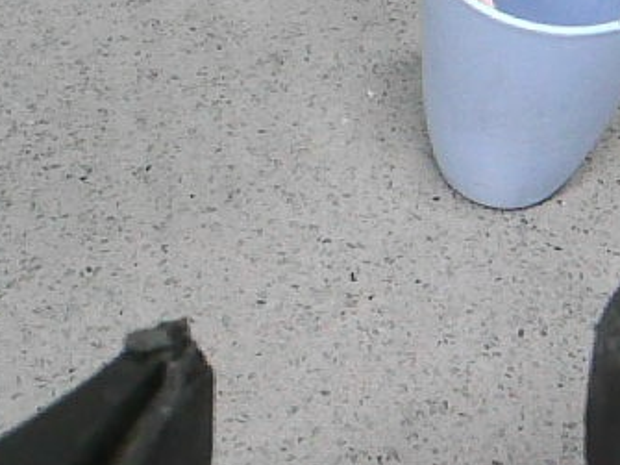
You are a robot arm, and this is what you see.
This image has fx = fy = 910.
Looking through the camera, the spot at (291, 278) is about 12.8 inches away.
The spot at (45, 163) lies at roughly 14.1 inches from the camera.
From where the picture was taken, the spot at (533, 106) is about 10.7 inches away.
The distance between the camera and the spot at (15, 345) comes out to 12.4 inches.
